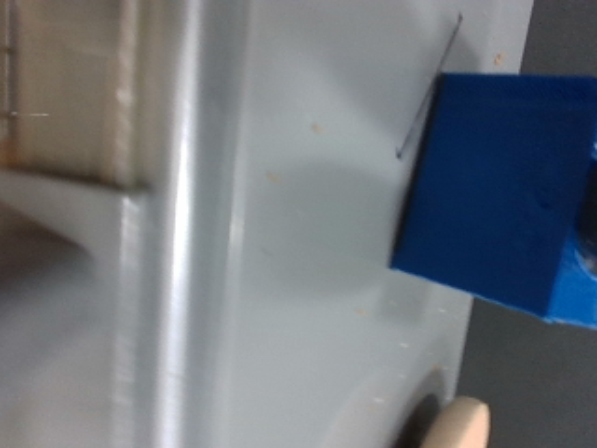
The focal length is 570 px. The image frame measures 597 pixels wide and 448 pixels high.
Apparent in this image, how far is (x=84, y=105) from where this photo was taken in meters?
0.074

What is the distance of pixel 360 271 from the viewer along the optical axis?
126mm

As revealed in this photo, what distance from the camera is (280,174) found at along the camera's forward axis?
0.296ft

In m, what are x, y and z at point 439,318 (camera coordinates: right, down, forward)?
(0.045, 0.033, 0.194)

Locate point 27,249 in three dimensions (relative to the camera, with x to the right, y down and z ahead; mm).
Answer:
(-35, 3, 72)

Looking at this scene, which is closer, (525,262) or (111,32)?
(111,32)

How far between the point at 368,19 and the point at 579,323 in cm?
8.1

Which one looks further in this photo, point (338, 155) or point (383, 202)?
point (383, 202)

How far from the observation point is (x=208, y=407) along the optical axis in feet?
0.289

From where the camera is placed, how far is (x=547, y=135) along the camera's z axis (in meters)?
0.123

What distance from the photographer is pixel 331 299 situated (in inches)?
4.56

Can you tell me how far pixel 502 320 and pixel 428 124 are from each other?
0.276 meters

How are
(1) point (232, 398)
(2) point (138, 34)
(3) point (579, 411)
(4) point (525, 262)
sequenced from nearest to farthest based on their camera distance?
(2) point (138, 34) < (1) point (232, 398) < (4) point (525, 262) < (3) point (579, 411)

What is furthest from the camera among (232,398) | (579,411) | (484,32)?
(579,411)

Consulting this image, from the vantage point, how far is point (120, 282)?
7.8 cm

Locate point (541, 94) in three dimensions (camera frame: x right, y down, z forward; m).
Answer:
(0.051, -0.028, 0.125)

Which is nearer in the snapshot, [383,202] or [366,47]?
[366,47]

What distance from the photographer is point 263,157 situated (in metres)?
0.085

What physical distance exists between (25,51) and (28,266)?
0.090ft

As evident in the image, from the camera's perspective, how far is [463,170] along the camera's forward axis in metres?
0.133

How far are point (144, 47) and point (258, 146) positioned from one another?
0.83 inches

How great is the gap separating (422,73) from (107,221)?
85 mm
